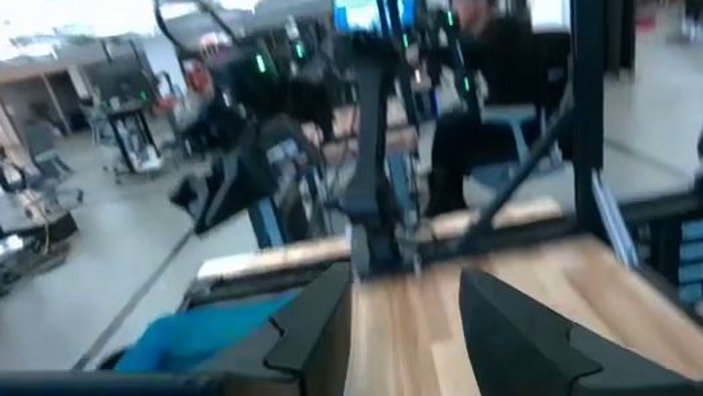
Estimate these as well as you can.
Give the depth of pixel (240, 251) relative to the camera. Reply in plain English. From the viewpoint of this photo, pixel (240, 251) is 3107 millimetres away.
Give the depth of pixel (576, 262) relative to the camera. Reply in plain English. From the viewpoint of this photo, pixel (576, 262) is 669 millimetres away.
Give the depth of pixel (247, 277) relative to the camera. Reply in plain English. From the viewpoint of this photo, pixel (247, 277) is 840 millimetres away.
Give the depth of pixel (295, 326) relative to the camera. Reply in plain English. From the viewpoint of this photo, pixel (295, 326) is 72 millimetres away.
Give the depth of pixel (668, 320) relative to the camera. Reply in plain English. From the viewpoint of this photo, pixel (668, 320) is 513 millimetres away.
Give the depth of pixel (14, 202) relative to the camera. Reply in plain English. From the viewpoint of this photo, pixel (14, 202) is 4442 millimetres away.
